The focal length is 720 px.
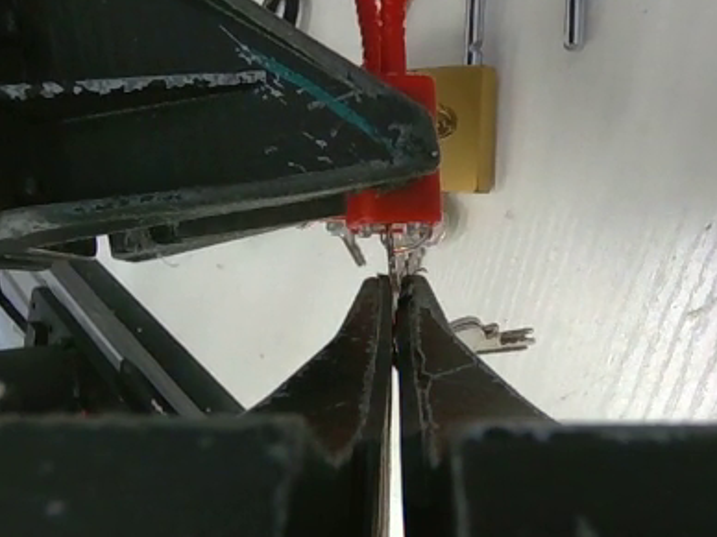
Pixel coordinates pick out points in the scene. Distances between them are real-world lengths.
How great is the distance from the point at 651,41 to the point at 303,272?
7.40 inches

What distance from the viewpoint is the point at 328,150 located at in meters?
0.133

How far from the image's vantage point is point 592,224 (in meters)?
0.225

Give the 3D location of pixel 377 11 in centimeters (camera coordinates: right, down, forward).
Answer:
(0.4, -5.4, 14.9)

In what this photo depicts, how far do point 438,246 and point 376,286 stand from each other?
5.64 inches

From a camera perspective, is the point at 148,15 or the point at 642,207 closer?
the point at 148,15

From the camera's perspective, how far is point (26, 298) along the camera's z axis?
1.991 feet

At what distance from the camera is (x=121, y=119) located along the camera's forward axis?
0.132m

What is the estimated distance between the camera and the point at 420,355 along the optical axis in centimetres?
10.0

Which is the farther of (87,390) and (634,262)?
(87,390)

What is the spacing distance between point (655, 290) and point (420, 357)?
0.138 metres

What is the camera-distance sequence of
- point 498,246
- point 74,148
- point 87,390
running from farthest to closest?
point 87,390, point 498,246, point 74,148

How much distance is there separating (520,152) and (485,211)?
26 mm

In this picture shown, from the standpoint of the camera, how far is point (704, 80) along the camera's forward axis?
0.641 feet

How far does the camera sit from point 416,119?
0.135 m

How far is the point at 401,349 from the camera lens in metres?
0.106

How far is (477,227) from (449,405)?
0.183 m

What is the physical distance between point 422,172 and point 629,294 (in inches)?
4.39

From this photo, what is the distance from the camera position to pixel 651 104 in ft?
0.681

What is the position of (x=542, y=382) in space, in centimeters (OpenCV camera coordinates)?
(6.2, 3.8, 24.3)

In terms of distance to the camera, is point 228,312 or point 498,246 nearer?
point 498,246

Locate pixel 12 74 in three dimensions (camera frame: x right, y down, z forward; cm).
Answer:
(-6.0, -3.4, 12.7)

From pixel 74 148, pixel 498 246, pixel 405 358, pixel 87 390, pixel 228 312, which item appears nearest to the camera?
pixel 405 358
